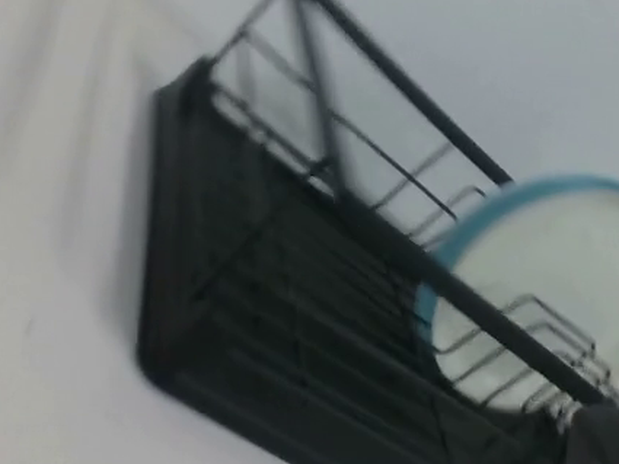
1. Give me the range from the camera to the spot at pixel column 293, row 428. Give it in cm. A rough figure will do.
44 cm
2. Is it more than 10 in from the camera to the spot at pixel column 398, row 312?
yes
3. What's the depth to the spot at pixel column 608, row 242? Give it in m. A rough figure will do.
0.60 m
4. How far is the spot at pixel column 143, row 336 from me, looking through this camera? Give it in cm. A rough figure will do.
42 cm
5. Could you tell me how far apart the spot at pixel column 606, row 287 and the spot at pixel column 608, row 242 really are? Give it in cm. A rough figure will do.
4 cm
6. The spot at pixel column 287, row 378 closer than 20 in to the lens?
yes
